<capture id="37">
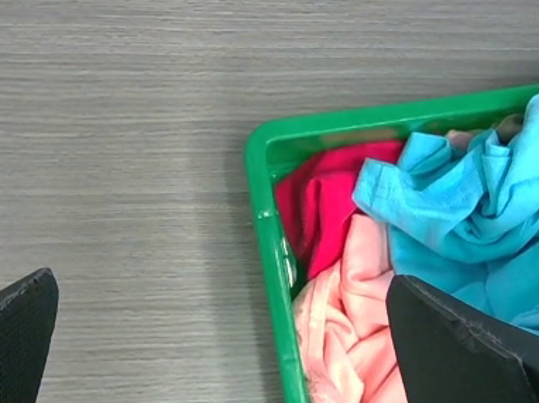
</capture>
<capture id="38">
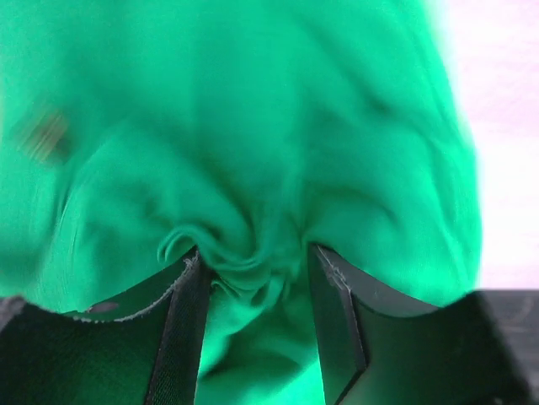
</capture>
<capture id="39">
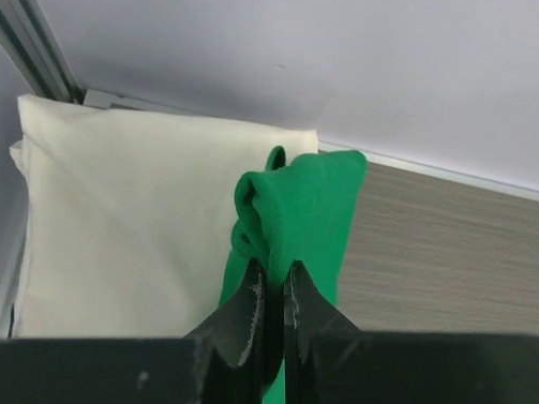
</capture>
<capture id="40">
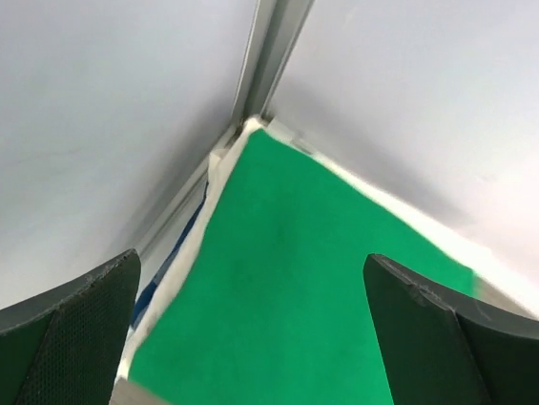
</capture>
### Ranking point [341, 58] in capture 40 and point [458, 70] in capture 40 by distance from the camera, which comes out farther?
Point [341, 58] in capture 40

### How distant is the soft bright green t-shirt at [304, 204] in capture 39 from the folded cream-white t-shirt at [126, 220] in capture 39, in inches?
8.3 in

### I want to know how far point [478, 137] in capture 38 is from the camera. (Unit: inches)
6.4 in

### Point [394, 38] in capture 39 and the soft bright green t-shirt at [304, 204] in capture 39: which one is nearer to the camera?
The soft bright green t-shirt at [304, 204] in capture 39

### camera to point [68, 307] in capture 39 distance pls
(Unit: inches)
12.8 in

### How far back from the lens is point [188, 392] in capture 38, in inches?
3.9 in

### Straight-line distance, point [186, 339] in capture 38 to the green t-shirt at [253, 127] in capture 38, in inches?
3.3 in

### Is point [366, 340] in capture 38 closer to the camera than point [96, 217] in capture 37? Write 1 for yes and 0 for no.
1

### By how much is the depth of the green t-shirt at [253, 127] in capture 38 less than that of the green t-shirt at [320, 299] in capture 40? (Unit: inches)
5.3 in

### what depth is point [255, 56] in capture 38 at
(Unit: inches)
5.1 in

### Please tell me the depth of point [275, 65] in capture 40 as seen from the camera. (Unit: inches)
12.7 in

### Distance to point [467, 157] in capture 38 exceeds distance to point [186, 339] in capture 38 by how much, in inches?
2.6 in

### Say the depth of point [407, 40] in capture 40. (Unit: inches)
9.8 in

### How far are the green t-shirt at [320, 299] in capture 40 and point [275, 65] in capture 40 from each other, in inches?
7.7 in

